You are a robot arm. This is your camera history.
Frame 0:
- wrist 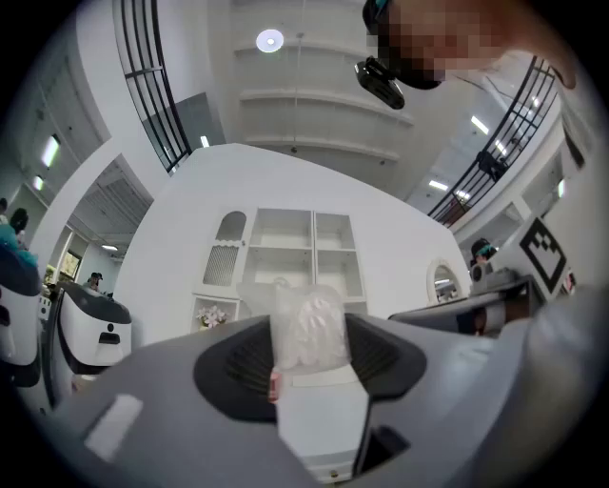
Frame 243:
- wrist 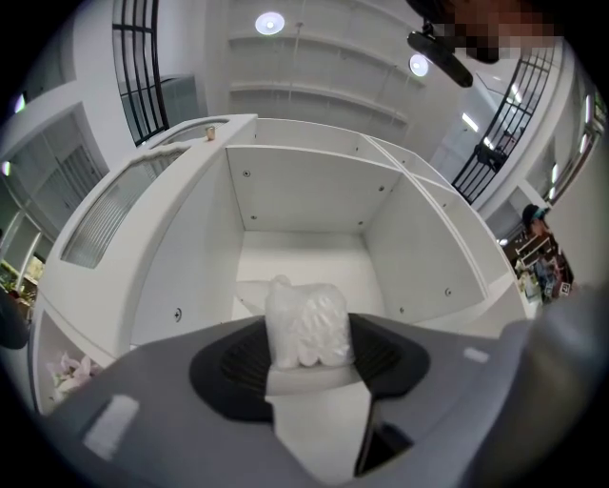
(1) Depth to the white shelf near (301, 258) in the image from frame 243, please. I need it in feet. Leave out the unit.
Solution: 1.3
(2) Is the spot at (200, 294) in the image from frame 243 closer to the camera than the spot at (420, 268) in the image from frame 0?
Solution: Yes
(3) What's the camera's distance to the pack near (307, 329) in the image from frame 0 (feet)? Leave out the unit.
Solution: 0.3
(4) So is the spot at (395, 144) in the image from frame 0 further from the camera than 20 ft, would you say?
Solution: No
